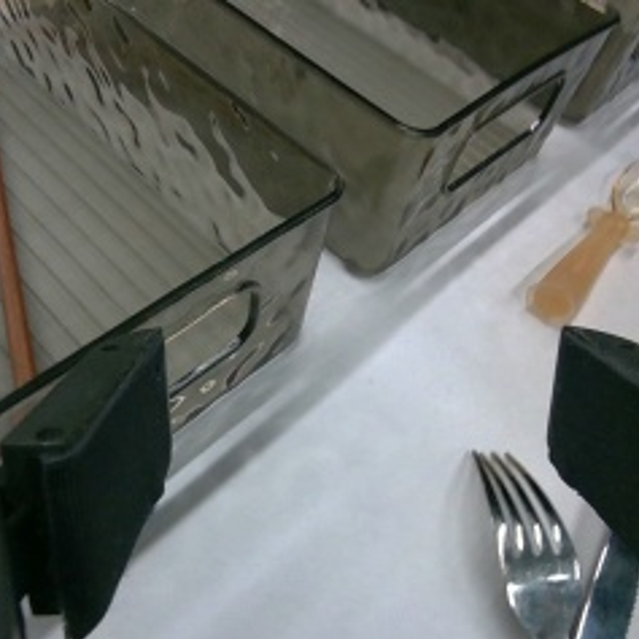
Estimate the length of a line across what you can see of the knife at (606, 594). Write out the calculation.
Actual span: about 1.4 cm
Opposite edges: (588, 589), (632, 603)
Apparent span = sqrt((632 - 588)^2 + (603 - 589)^2) = 46 px
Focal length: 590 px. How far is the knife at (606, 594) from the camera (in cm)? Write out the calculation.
Distance from the camera = focal length * actual span / apparent span = 590 * 1.4 / 46 = 18.0 cm
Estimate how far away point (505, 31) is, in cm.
30.1
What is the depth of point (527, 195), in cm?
29.8
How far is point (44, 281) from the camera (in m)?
0.222
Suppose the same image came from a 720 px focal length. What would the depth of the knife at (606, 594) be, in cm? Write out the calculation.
Distance from the camera = focal length * actual span / apparent span = 720 * 1.4 / 46 = 21.9 cm
